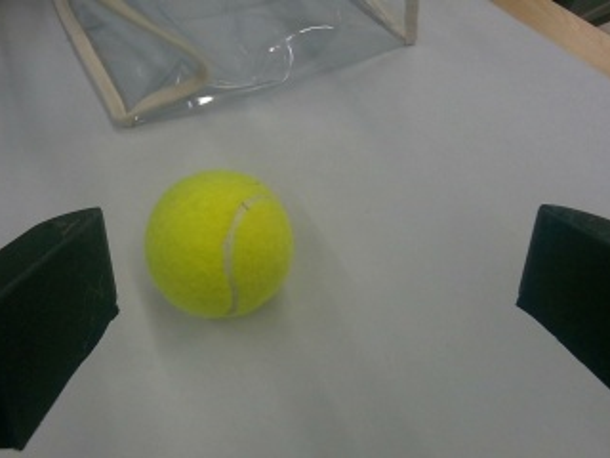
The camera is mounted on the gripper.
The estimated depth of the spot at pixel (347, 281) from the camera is 22 centimeters.
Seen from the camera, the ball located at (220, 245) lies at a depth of 16 centimeters.
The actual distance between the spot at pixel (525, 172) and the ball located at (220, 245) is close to 21 centimeters.
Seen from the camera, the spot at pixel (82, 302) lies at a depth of 7 centimeters.
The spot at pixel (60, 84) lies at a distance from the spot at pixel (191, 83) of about 10 centimeters.
